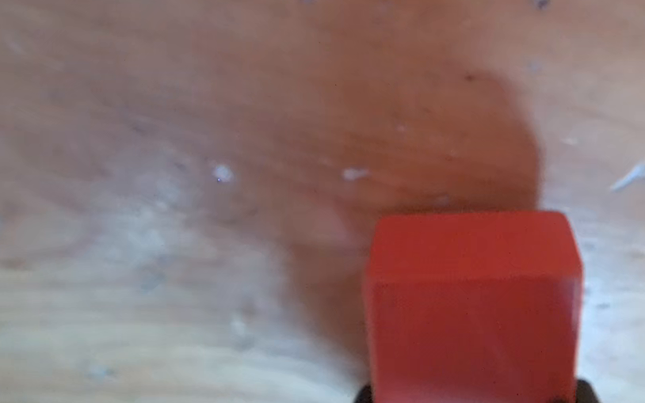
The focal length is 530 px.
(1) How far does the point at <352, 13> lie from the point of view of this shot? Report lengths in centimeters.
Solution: 7.1 centimeters.
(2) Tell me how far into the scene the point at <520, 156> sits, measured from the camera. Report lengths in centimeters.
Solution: 7.9 centimeters.
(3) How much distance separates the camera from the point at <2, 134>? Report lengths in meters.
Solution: 0.084 meters.
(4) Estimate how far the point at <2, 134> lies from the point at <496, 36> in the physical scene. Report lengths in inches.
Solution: 2.6 inches.
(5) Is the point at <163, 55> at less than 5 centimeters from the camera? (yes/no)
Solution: No.
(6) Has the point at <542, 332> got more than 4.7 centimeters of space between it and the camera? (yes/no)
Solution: Yes.
